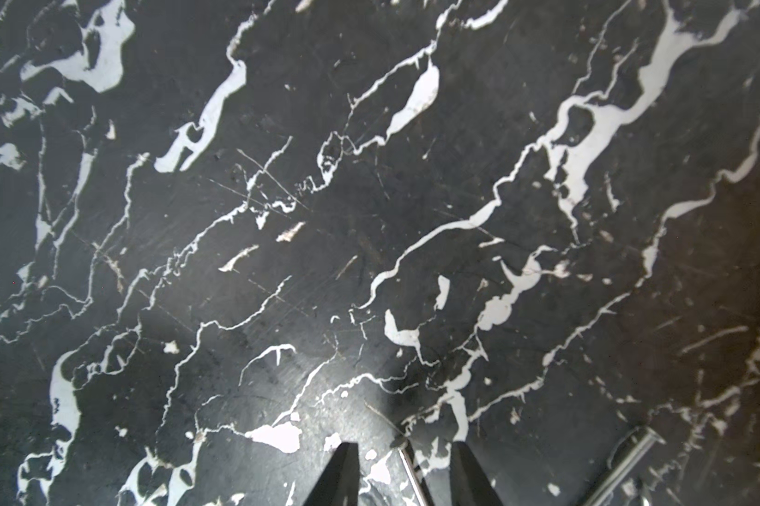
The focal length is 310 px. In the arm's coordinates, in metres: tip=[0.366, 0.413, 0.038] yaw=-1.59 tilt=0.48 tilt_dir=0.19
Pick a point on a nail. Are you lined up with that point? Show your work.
Nail: at (419, 490)
Where the gripper would land: (412, 424)
Gap right in the picture ≈ 0.003 m
Gap up in the picture ≈ -0.024 m
Picture right, in the arm's axes = (cos(yaw), sin(yaw)) = (cos(-1.59), sin(-1.59)) = (-0.019, -1.000)
Picture up, in the arm's axes = (-sin(yaw), cos(yaw)) = (1.000, -0.019)
Move = gap right · picture right + gap up · picture up = 0.003 · (-0.019, -1.000) + (-0.024) · (1.000, -0.019) = (-0.024, -0.003) m
New position = tip + move = (0.366, 0.413) + (-0.024, -0.003) = (0.342, 0.410) m
Distance to move = √((-0.024)² + (-0.003)²) = 0.024 m
Lined up (within 0.02 m)? 0.024 ≥ 0.02, so no
